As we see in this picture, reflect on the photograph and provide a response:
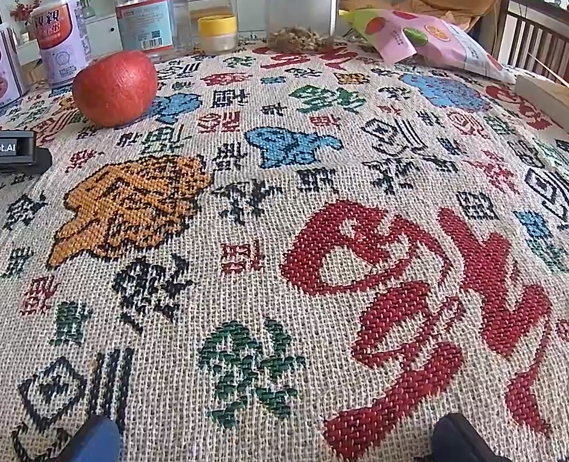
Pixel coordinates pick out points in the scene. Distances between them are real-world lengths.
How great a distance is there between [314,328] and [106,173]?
0.164 meters

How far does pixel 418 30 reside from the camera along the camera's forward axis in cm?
36.2

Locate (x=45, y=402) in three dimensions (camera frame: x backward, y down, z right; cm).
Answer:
(-10.3, 5.8, -8.7)

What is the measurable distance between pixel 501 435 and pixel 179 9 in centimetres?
48.8

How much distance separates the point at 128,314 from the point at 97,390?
3.3 centimetres

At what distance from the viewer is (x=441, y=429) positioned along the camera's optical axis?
0.091 metres

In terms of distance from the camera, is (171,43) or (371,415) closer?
(371,415)

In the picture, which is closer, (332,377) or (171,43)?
(332,377)

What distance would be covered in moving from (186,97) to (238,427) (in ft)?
0.894

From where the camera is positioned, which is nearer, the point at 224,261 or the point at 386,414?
the point at 386,414

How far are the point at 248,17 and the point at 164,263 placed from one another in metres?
2.697

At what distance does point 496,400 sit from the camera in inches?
4.10

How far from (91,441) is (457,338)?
128mm

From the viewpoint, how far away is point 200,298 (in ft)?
0.457

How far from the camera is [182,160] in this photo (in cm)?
21.7

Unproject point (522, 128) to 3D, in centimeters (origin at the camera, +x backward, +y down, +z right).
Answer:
(-27.5, -10.3, 20.9)

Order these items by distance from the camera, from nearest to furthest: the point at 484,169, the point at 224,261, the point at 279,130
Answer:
the point at 224,261 → the point at 484,169 → the point at 279,130

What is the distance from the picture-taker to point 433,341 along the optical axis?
125 millimetres

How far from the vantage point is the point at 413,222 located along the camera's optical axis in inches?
6.86

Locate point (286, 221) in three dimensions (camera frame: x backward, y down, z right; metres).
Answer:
(-0.172, -0.004, 0.001)

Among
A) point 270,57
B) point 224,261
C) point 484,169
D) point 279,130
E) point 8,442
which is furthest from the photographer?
point 270,57

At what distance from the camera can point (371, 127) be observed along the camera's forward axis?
249mm

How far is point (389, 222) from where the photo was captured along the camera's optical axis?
0.571 feet
